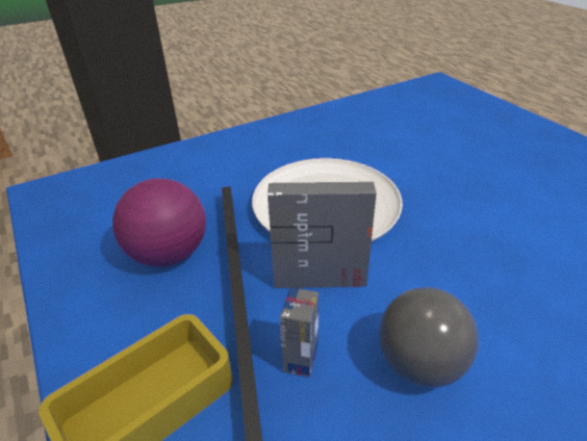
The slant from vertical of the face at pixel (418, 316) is 65°.
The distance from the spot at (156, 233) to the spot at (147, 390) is 101 mm.
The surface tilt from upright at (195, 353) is 90°.
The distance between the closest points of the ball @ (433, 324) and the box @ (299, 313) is 37 mm.
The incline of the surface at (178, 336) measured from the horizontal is 90°.
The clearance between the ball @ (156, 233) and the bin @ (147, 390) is 55 mm.
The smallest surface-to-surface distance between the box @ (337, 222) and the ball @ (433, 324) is 42 mm.
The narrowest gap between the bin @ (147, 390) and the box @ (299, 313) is 31 mm.
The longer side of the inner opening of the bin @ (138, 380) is 84 mm.
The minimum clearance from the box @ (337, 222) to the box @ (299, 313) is 48 mm.
